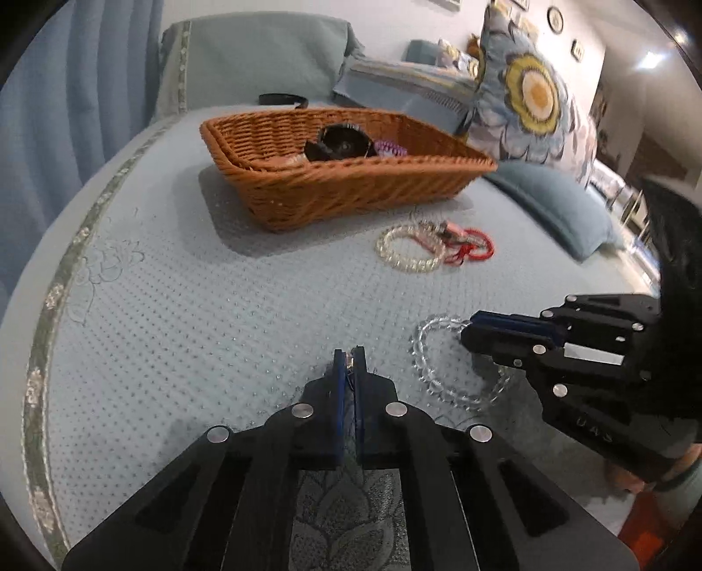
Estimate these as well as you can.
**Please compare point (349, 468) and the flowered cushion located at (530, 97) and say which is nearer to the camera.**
Point (349, 468).

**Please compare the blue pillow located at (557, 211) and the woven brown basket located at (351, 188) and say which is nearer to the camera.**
The woven brown basket.

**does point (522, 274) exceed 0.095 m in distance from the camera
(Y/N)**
Y.

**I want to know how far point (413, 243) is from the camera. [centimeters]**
21 cm.

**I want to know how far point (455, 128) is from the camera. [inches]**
19 in.

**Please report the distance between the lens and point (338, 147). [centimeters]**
23 cm.

